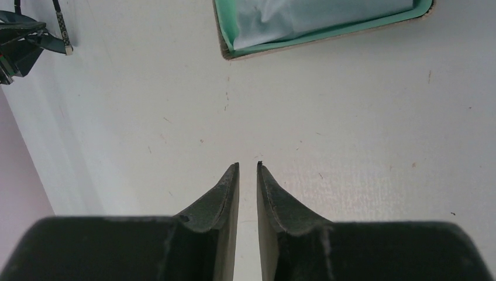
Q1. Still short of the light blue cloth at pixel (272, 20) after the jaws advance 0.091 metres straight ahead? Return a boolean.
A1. True

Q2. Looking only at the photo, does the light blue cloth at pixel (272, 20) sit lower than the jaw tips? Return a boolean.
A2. False

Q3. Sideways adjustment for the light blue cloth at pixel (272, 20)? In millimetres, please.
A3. 21 millimetres right

